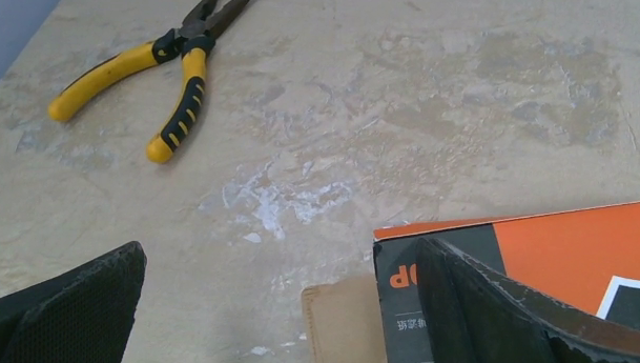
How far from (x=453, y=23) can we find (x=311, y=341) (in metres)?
0.205

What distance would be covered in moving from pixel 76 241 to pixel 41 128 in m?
0.094

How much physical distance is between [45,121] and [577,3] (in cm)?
33.7

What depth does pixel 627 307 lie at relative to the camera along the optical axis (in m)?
0.135

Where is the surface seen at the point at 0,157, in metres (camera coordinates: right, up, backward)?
(-0.194, 0.015, -0.268)

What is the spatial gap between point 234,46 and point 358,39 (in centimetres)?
8.1

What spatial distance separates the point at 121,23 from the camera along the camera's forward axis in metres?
0.323

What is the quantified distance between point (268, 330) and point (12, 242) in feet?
0.491

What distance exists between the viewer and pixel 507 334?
0.284 feet

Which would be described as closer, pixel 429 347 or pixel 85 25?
pixel 429 347

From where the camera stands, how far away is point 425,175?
22.2 centimetres

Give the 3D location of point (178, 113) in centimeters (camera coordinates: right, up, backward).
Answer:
(-7.8, 3.8, -24.6)

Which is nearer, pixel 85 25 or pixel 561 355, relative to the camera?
pixel 561 355

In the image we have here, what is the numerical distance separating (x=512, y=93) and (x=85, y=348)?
227 mm

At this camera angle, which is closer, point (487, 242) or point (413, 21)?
point (487, 242)

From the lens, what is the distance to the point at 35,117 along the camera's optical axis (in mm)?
283

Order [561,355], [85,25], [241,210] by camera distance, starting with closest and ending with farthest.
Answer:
[561,355] → [241,210] → [85,25]

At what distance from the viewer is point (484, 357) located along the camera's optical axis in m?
0.097

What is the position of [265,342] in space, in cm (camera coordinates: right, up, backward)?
(-2.3, -6.7, -18.9)

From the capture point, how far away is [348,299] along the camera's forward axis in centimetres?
19.4

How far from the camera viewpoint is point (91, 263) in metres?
0.115

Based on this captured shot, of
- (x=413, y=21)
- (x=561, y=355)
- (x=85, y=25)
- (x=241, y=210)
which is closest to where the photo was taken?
(x=561, y=355)

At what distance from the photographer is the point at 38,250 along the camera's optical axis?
22.8 centimetres
